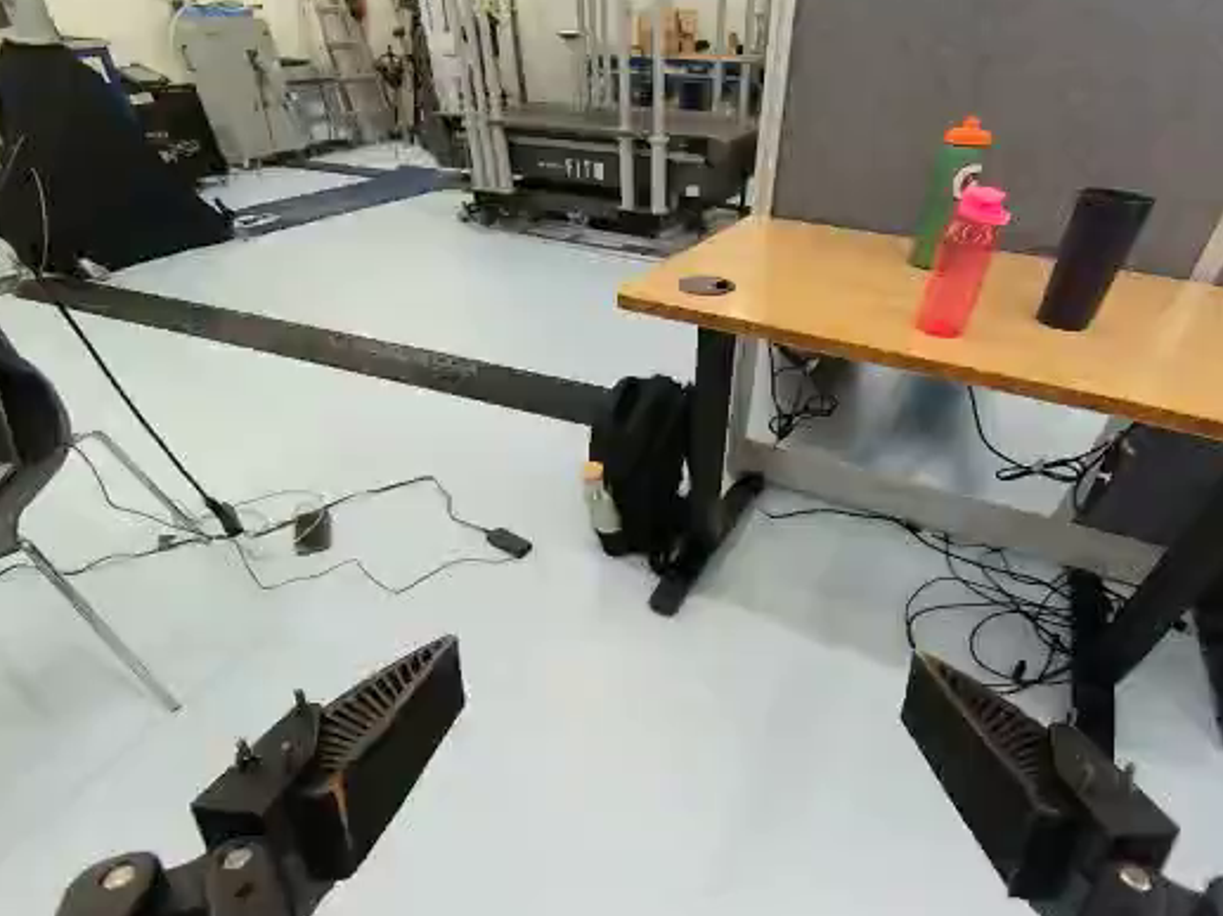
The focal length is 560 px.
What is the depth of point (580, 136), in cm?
301.0
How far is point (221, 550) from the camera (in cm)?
141.6
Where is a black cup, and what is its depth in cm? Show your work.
Pixel: (1110, 218)
Edges: (1062, 242), (1117, 270)
Span in pixels = √((1117 − 1062)² + (270 − 242)²) = 62 px
Real span ≈ 8.0 cm
Depth = focal length × real span / span in pixels = 560 × 8.0 / 62 = 72.3 cm
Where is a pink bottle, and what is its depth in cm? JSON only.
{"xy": [952, 294], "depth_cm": 74.1}
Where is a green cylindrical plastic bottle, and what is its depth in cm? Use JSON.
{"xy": [961, 155], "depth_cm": 88.7}
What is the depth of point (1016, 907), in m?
0.864
